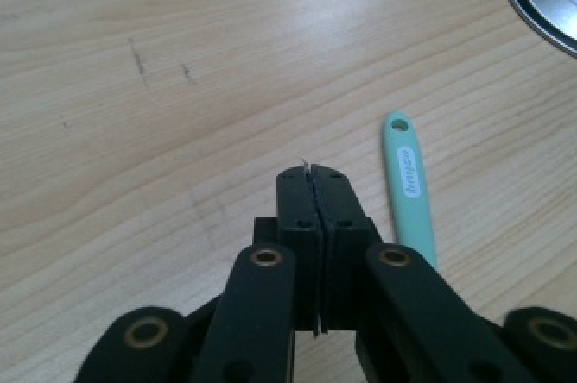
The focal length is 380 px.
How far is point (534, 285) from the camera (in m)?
0.136
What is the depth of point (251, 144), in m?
0.169
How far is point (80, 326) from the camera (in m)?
0.132
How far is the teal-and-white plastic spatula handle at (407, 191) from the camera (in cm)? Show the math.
Physical size ≈ 1.4 cm
Endpoints: (391, 193), (425, 189)
Size in the image = √((425 - 391)² + (193 - 189)²) = 34 px
Distance = focal length · physical size / size in the image = 380 · 1.4 / 34 = 15.6 cm
